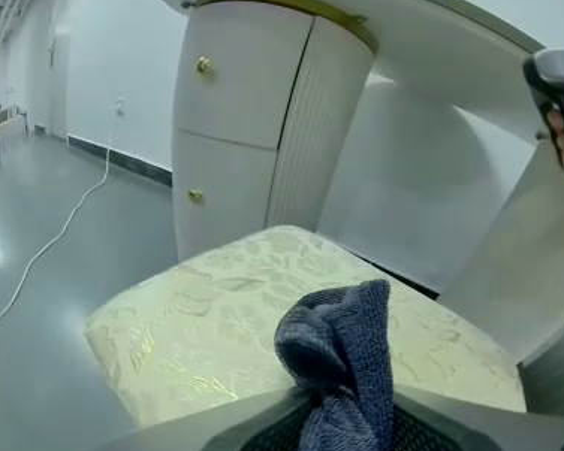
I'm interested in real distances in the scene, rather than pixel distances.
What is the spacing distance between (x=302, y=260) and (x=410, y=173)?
68.3 cm

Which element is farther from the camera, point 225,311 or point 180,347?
point 225,311

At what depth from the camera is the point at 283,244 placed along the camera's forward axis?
0.235 meters

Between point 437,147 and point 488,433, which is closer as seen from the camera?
point 488,433

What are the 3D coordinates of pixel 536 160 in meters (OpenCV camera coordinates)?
(0.493, -0.173, 0.284)

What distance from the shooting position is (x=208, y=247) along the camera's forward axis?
509 millimetres

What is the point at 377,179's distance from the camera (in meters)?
0.776

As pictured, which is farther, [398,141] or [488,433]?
[398,141]

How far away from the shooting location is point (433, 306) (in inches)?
7.07

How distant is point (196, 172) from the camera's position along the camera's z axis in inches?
17.28

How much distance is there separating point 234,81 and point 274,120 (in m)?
0.089

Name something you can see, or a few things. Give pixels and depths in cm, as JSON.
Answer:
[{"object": "seat", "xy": [198, 326], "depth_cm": 14.1}, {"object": "cloth", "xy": [338, 406], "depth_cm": 6.1}]

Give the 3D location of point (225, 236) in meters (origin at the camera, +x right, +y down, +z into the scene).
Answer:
(-0.119, 0.021, 0.487)

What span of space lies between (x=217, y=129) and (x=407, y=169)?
621 mm

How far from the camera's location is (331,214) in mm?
912

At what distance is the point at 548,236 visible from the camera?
0.239 meters

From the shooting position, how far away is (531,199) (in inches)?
10.85

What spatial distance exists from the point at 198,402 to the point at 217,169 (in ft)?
1.250
